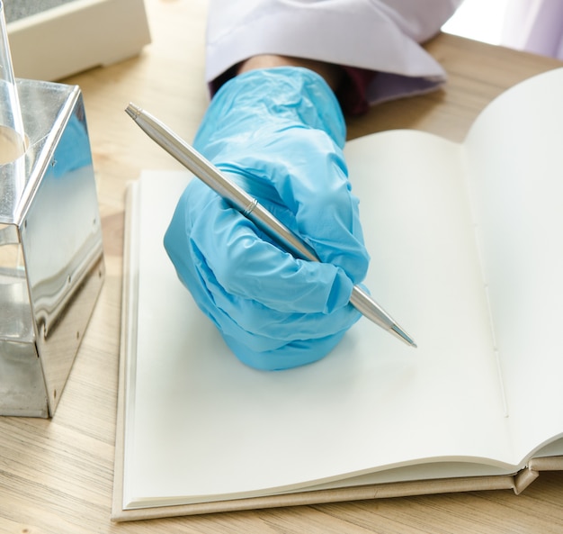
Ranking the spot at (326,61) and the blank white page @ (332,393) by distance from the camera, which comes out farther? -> The spot at (326,61) sits farther back.
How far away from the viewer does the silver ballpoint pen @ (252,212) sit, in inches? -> 17.0 in.
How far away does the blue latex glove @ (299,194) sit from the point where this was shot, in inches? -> Looks like 17.4 in.
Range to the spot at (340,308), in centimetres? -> Depth: 44.6 cm.
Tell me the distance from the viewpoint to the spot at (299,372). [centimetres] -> The spot at (299,372) sits about 46.3 cm away.
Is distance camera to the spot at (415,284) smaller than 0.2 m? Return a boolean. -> false
